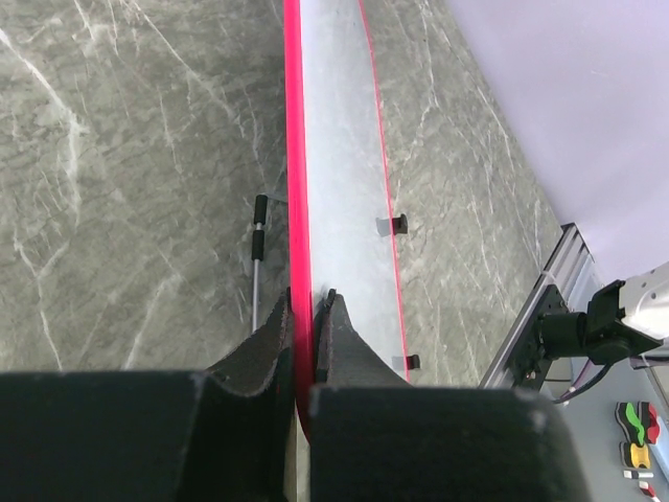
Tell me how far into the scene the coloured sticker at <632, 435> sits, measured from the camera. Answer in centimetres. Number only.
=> 69.5
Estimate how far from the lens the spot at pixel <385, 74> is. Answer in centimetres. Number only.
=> 53.2
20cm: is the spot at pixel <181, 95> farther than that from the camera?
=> Yep
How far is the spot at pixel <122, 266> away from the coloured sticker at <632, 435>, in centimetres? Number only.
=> 83.5
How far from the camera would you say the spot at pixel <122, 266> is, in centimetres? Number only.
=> 29.2
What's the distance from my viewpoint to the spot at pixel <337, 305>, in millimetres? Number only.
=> 127
